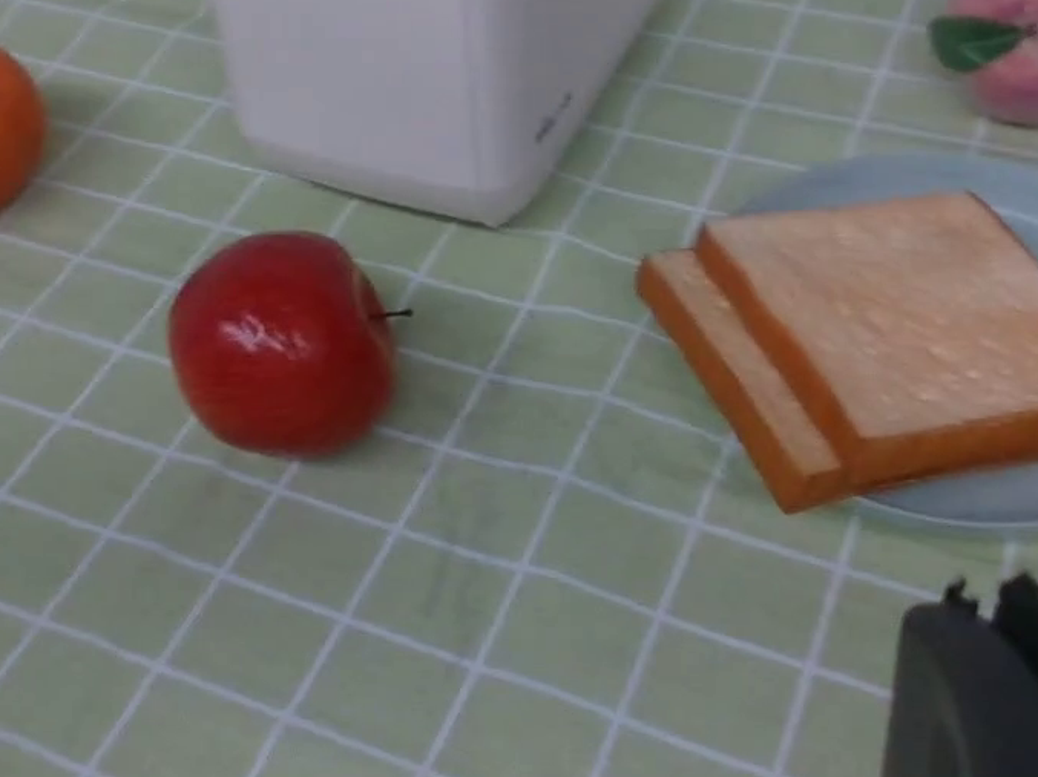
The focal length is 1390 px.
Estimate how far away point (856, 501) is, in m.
0.466
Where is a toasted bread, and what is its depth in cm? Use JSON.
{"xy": [952, 370], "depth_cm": 45.4}
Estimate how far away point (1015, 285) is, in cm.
49.1
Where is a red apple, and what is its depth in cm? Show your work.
Pixel: (278, 327)
Endpoints: (169, 327), (393, 358)
Size in the image = √((393 - 169)² + (358 - 327)²) = 226 px
True size ≈ 7.8 cm
Depth = focal length · true size / size in the image = 1390 · 7.8 / 226 = 48.0 cm
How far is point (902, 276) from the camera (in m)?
0.488
